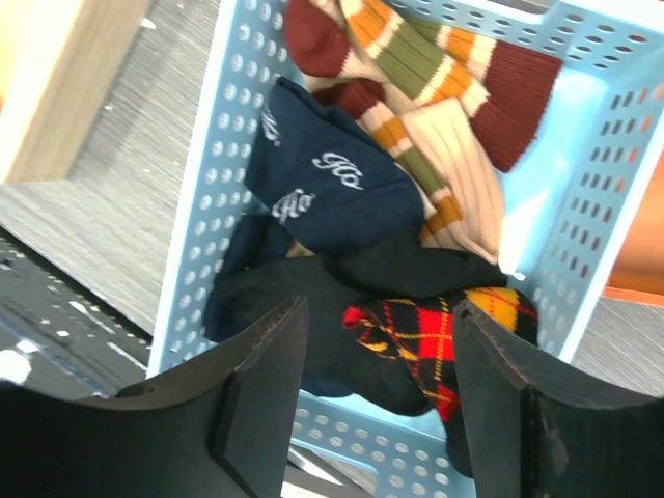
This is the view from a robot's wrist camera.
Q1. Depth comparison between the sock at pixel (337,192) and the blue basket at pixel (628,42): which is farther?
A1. It's the sock.

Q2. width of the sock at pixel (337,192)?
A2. Approximately 9.7 centimetres.

